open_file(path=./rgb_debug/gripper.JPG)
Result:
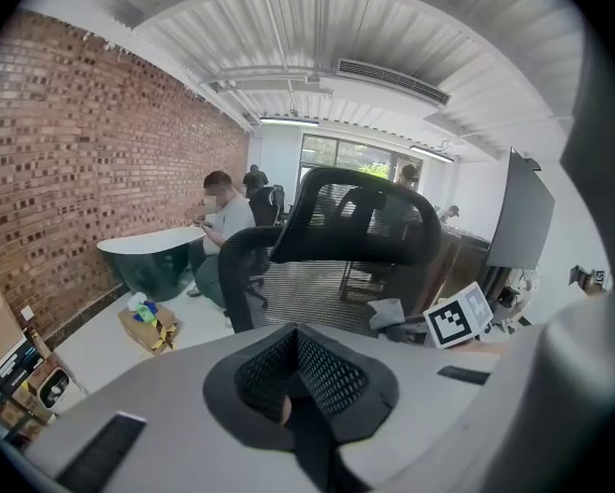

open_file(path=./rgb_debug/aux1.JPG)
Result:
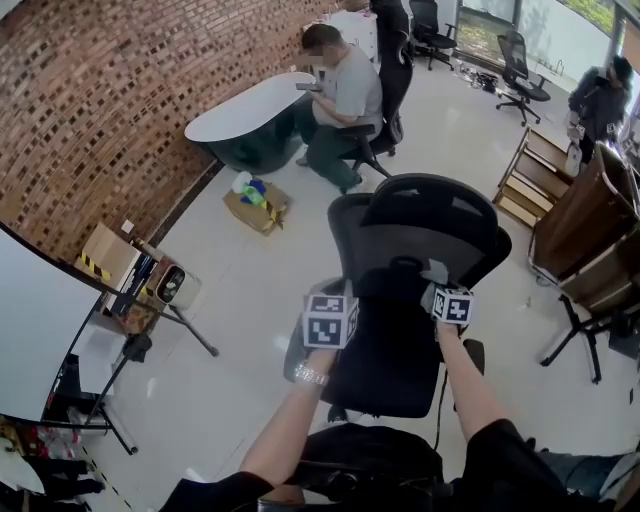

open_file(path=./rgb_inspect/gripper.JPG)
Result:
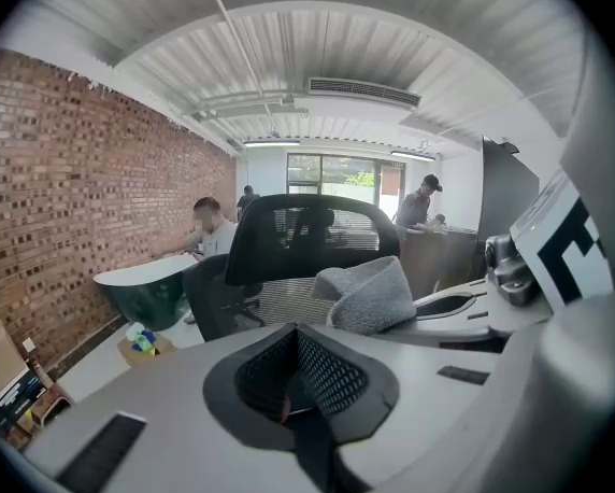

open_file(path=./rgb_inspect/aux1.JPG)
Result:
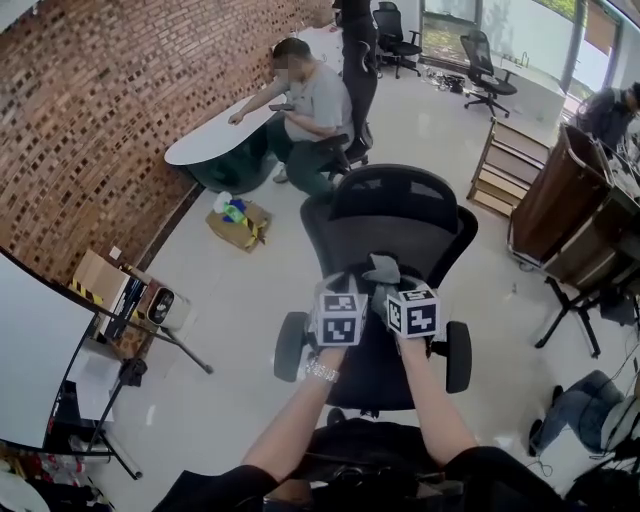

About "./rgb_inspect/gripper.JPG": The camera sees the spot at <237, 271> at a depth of 25 cm.
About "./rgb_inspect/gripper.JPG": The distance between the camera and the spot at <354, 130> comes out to 298 cm.
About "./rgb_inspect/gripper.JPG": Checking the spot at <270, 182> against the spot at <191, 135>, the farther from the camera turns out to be the spot at <270, 182>.
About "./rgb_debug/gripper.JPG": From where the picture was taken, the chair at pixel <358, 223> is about 27 cm away.
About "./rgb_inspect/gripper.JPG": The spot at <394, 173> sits 403 cm from the camera.
